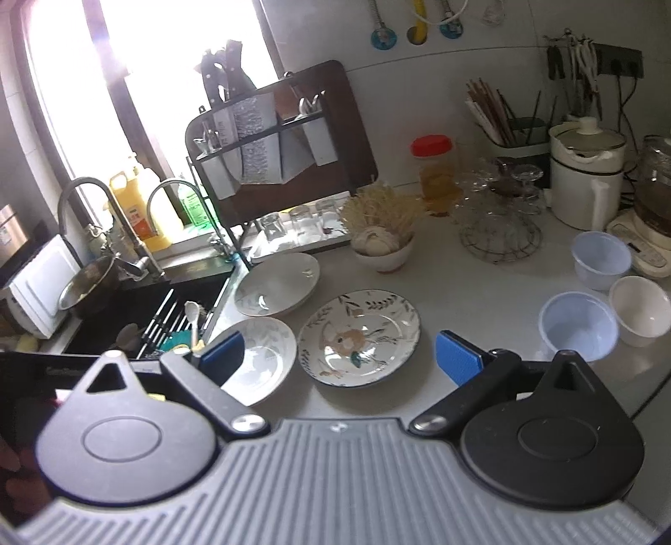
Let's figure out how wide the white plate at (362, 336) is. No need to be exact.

roughly 18 cm

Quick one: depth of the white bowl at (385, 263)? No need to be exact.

roughly 53 cm

